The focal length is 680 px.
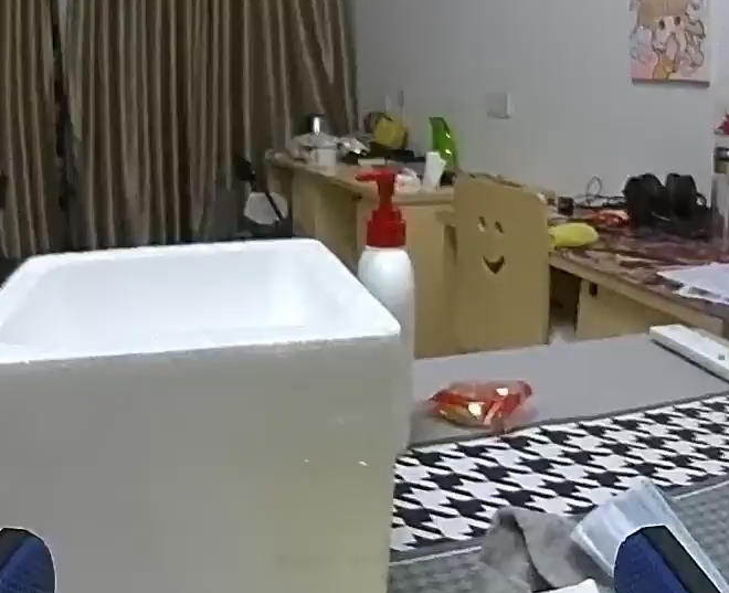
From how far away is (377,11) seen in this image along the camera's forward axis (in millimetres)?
3468

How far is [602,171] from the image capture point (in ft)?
6.27

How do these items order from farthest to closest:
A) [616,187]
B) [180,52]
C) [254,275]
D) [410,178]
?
[180,52] → [410,178] → [616,187] → [254,275]

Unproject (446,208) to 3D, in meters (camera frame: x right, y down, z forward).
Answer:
(0.241, -0.258, 1.969)

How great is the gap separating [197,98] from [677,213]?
2955mm

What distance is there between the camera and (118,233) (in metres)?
3.71

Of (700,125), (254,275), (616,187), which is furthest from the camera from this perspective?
(616,187)

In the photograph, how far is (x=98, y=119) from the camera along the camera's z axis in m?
3.52

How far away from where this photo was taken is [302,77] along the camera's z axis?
3.86 metres

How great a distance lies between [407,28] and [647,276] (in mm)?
2473

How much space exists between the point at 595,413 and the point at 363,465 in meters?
0.35

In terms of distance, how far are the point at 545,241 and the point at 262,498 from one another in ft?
3.41

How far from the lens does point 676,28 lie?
1525 mm

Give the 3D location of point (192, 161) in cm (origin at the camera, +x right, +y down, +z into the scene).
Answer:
(-97.8, -78.0, 377.0)

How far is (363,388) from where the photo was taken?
0.25m

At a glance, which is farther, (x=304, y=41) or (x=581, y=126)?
(x=304, y=41)

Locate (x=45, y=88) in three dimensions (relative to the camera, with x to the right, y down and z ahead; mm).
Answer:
(-1760, -1183, 3380)

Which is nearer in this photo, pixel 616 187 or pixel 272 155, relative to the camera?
pixel 616 187

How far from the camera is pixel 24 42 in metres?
3.27

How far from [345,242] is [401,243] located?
2234 mm

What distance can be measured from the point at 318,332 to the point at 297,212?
298.2 centimetres

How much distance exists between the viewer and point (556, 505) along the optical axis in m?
0.42

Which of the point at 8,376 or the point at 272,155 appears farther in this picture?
the point at 272,155
